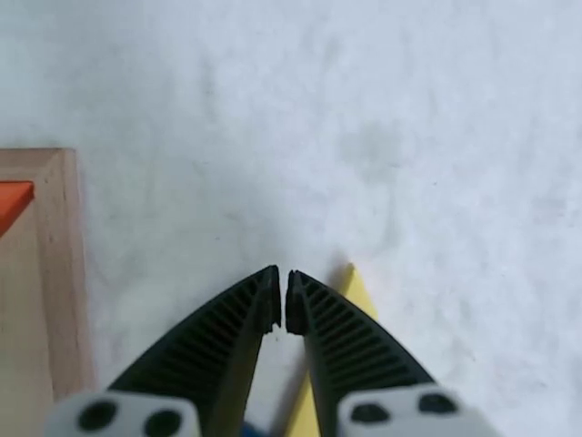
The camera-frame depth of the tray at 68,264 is 140 mm.
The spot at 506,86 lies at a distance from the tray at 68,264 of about 154 mm.
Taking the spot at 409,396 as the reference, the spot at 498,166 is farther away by 58 mm.
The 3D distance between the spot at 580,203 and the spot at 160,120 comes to 140 mm.
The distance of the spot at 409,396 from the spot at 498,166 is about 89 mm.
